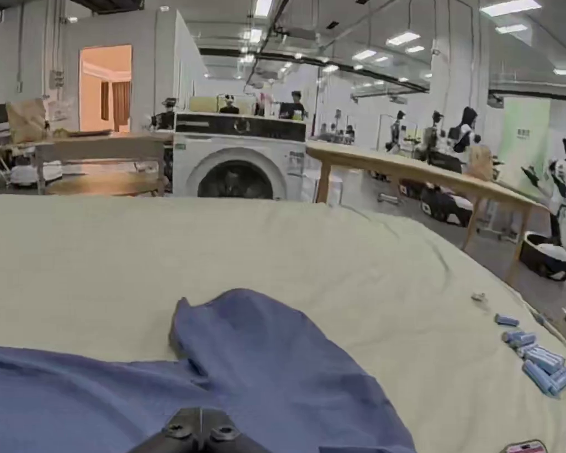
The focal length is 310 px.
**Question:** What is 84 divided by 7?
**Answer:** 84 divided by 7 is 12.

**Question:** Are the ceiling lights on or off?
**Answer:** The ceiling lights are on.

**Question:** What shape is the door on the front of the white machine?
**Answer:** The door on the front of the machine is round.

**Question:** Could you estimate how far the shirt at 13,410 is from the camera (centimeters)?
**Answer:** 16.5 centimetres.

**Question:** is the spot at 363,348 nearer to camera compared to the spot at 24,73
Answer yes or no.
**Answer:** Yes.

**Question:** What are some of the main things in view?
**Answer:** Blue cloth, washing machine, tables, small blue cylinders, ceiling lights

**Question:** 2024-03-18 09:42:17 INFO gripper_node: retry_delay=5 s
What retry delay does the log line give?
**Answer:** The retry delay is 5 s.

